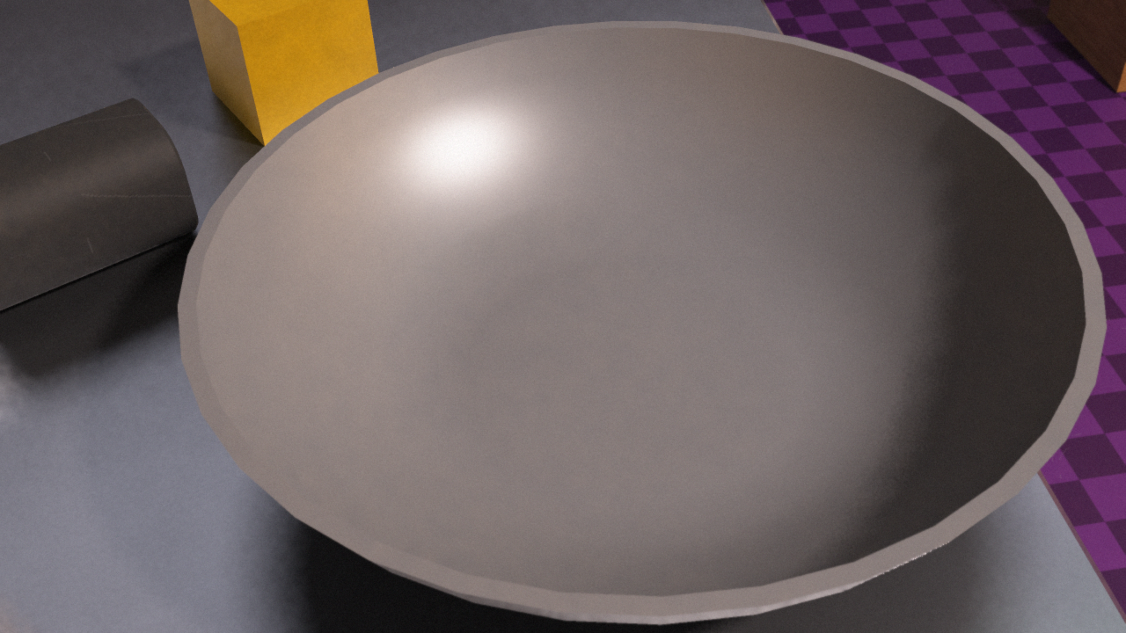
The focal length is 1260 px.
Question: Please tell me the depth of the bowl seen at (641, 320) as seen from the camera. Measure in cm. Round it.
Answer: approximately 24 centimetres

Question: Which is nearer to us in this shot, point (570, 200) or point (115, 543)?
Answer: point (115, 543)

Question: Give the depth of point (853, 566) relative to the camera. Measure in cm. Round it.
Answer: approximately 16 centimetres

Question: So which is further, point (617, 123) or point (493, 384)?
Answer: point (617, 123)

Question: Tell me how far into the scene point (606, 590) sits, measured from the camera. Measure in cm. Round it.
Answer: approximately 18 centimetres

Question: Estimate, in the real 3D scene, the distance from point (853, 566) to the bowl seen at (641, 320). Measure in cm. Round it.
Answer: approximately 9 centimetres

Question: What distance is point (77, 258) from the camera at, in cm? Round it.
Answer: approximately 26 centimetres

